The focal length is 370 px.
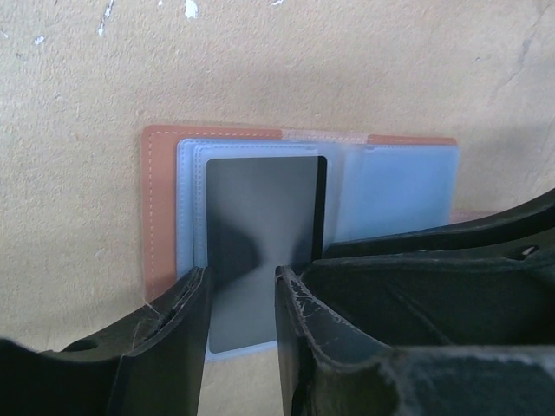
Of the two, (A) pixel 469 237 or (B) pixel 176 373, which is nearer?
(B) pixel 176 373

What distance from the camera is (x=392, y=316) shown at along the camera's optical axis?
140mm

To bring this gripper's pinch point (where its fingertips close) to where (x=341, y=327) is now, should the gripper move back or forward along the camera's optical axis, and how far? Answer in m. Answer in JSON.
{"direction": "back", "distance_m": 0.063}

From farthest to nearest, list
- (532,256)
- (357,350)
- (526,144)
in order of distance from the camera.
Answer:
(526,144)
(532,256)
(357,350)

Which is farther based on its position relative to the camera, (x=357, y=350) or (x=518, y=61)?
(x=518, y=61)

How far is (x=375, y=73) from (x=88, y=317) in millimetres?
166

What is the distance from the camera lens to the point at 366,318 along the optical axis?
0.145 metres

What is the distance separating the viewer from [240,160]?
5.93 inches

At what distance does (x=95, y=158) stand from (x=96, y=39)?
4.2 centimetres

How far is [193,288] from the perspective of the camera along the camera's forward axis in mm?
113

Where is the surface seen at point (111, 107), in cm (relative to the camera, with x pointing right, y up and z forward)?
(-6.1, 3.7, 13.4)

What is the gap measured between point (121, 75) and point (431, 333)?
14.4 centimetres

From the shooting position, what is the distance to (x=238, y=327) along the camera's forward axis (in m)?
0.172

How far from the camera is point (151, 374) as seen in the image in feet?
0.210

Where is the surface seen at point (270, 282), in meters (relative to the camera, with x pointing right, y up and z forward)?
(-0.004, -0.034, 0.170)

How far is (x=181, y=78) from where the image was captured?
0.142 metres

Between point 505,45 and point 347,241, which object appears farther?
point 505,45

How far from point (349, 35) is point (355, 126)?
40 mm

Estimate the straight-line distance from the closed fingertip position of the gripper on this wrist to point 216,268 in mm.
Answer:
16

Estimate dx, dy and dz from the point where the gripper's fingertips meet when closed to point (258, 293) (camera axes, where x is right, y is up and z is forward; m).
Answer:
(0.006, -0.013, 0.022)

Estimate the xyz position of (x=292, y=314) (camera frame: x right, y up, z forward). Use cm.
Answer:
(0.4, -2.6, 9.3)

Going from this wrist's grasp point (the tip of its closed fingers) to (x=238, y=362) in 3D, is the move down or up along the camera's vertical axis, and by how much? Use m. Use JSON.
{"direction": "down", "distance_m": 0.050}

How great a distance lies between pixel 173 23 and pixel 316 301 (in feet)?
0.365

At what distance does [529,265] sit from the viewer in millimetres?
111

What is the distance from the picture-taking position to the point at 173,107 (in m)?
0.143

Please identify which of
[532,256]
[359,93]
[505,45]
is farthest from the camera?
[505,45]

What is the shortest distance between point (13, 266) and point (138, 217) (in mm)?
48
